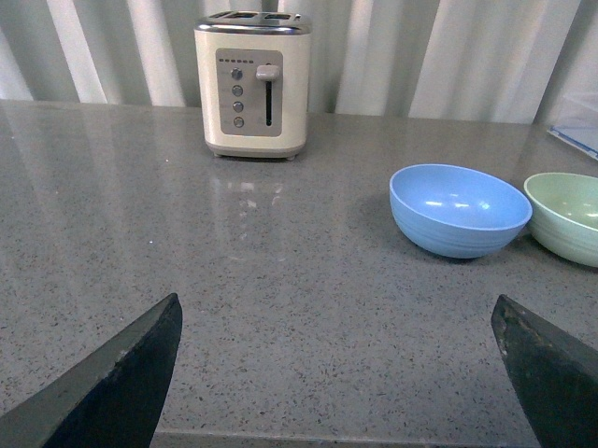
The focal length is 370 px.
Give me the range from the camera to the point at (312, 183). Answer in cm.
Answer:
Around 49.8cm.
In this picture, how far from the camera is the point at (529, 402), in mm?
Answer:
Around 86mm.
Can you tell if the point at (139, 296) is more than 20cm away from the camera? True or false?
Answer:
True.
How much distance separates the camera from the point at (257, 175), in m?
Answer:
Around 0.514m.
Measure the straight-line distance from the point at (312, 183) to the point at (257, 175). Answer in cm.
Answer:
Around 7.8cm.
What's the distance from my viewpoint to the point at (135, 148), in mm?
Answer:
Around 583mm.
